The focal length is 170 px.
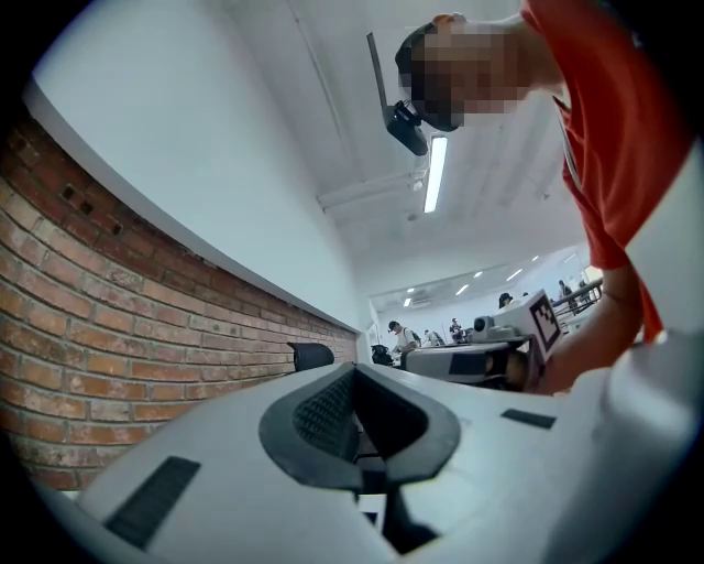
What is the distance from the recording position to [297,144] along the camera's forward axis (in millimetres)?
1478

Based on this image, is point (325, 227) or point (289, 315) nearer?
point (289, 315)

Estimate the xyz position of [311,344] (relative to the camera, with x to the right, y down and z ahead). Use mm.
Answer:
(-207, 330, 849)

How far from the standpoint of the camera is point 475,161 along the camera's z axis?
200.1 centimetres

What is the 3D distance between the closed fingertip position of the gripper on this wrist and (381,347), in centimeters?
234.8

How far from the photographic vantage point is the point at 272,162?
92.2cm

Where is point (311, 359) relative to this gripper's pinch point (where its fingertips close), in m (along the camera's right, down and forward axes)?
(-0.191, 0.310, 0.625)

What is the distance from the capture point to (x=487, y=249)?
9.887 feet

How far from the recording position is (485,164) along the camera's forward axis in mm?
2027

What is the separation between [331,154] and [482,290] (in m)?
5.739

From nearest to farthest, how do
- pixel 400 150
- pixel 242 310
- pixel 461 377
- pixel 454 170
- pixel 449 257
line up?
pixel 461 377
pixel 242 310
pixel 400 150
pixel 454 170
pixel 449 257

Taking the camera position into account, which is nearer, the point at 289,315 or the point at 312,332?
the point at 289,315

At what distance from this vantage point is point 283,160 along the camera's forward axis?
1.093 meters

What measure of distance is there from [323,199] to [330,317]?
1.404 meters

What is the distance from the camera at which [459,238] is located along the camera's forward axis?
10.593 feet

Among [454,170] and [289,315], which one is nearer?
[289,315]

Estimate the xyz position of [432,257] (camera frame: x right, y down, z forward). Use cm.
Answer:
(170.8, -52.9, 323.3)

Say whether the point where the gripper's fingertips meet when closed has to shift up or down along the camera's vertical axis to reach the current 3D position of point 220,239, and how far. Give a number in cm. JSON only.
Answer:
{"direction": "up", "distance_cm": 20.5}

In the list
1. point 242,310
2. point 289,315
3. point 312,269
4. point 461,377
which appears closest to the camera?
point 461,377

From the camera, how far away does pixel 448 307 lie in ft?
15.546

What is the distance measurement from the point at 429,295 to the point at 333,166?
14.199ft

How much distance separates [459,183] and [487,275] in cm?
337.9

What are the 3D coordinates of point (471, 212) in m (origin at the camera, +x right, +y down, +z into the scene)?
(2.700, -1.581, 3.085)

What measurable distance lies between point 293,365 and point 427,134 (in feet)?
7.806

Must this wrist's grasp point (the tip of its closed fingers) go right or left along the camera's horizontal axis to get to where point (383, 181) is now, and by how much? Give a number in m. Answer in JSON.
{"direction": "right", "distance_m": 0.373}

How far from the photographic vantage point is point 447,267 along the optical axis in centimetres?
310.3

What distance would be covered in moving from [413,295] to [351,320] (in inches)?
122.41
